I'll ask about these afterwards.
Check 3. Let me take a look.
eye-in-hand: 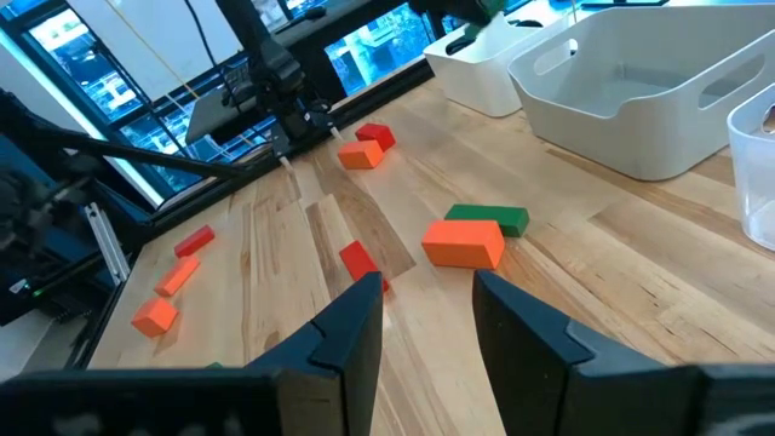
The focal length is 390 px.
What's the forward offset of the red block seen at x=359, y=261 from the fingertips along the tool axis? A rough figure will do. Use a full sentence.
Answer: Along the tool axis, the red block seen at x=359, y=261 sits beyond the tool tip by 25 cm.
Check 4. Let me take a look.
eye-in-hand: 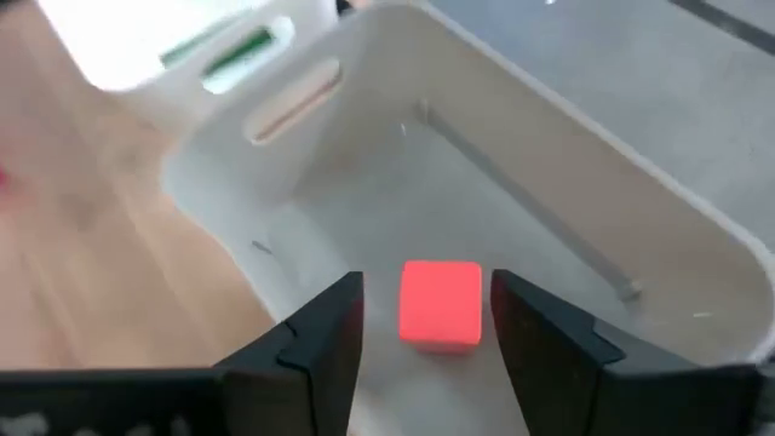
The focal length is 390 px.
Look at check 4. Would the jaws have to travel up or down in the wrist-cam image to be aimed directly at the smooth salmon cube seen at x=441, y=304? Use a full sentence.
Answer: To point straight at the smooth salmon cube seen at x=441, y=304, the robot's hand shifts in its camera picture down.
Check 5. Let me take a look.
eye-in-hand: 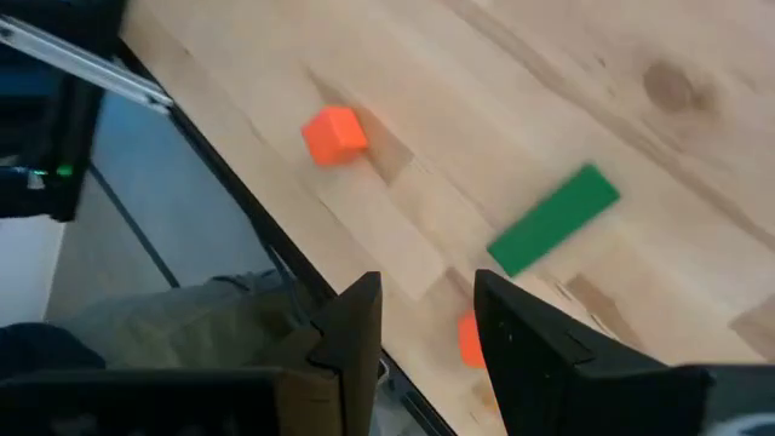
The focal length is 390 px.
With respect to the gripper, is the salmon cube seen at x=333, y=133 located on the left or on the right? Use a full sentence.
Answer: Relative to my fingers, the salmon cube seen at x=333, y=133 is on my left.
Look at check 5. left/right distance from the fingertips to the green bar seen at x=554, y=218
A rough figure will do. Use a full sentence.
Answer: Relative to the jaws, the side-to-side position of the green bar seen at x=554, y=218 is 8 cm right.
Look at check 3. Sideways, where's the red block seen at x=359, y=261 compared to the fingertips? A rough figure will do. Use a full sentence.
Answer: To line the gripper up with the red block seen at x=359, y=261, it needs to move 4 cm left.
